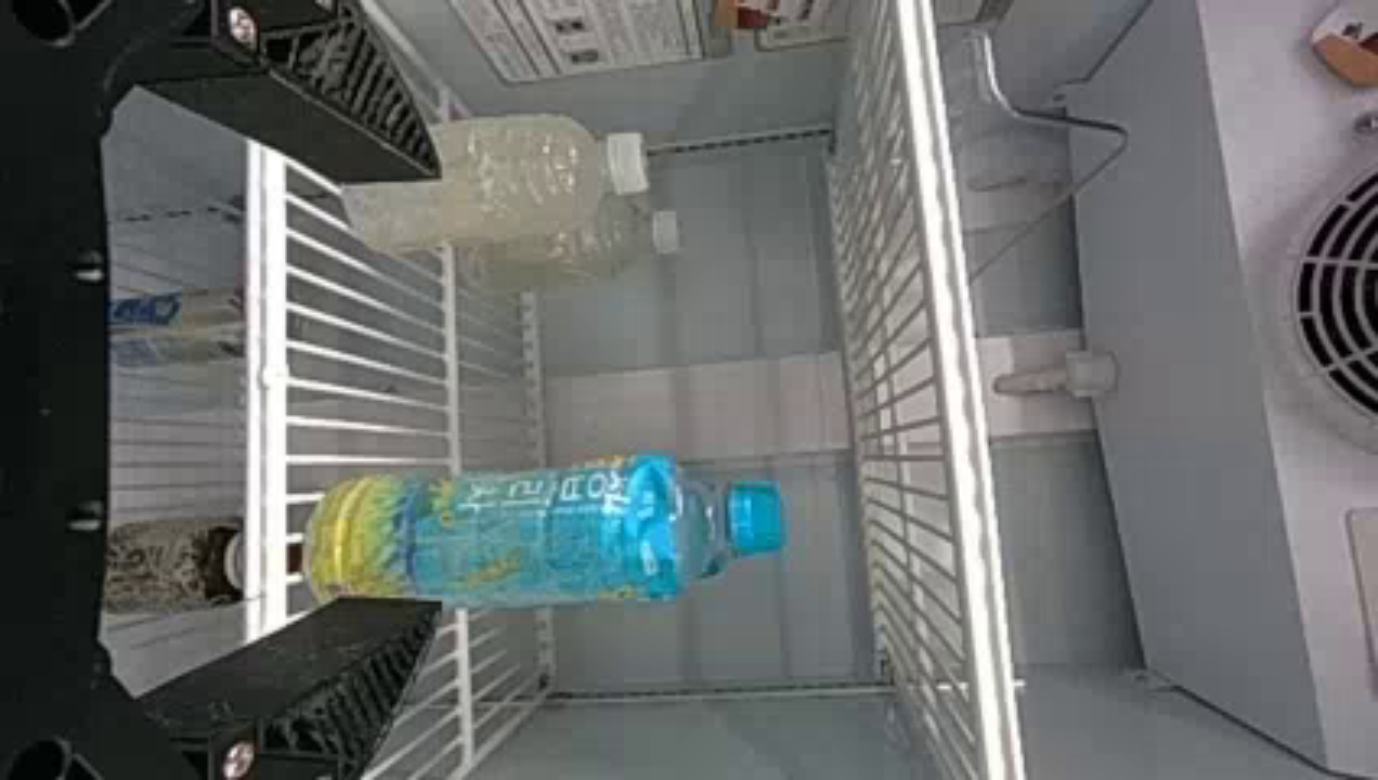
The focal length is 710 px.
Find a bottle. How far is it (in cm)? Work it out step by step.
Location: (606, 531)
Edges: (305, 545), (782, 521)
Size in the image = sqrt((782 - 305)^2 + (545 - 521)^2) = 478 px
Real size: about 20.7 cm
Distance from the camera = focal length * real size / size in the image = 710 * 20.7 / 478 = 30.7 cm
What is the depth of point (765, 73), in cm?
51.0
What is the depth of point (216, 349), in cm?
51.7
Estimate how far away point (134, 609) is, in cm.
49.9
